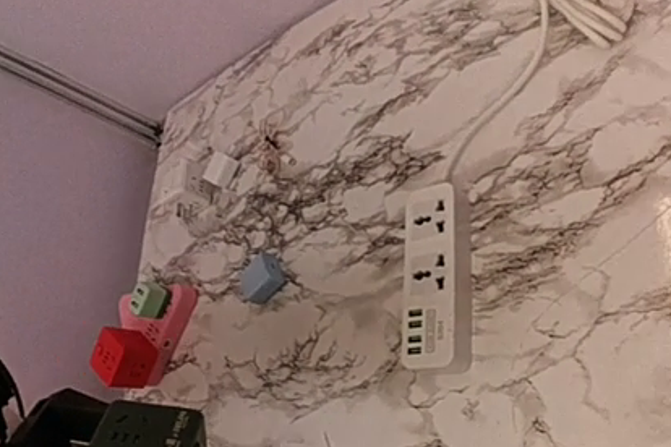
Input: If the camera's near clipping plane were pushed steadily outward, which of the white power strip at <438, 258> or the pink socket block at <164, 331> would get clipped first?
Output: the white power strip
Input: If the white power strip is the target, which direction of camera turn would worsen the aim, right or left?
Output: left
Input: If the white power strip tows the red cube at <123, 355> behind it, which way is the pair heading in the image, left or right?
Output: right
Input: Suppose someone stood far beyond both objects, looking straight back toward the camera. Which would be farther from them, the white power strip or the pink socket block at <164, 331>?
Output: the white power strip
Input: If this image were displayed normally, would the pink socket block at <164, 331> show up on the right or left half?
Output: left
